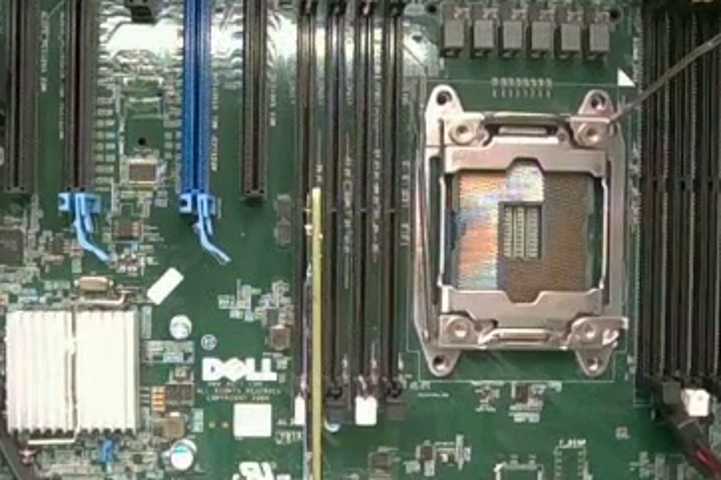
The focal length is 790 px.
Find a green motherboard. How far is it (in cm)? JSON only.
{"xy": [496, 455], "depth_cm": 28.4}
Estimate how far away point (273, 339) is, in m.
0.279
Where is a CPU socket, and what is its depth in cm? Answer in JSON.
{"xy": [518, 212], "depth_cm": 28.0}
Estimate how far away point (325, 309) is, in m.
0.276
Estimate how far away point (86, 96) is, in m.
0.275
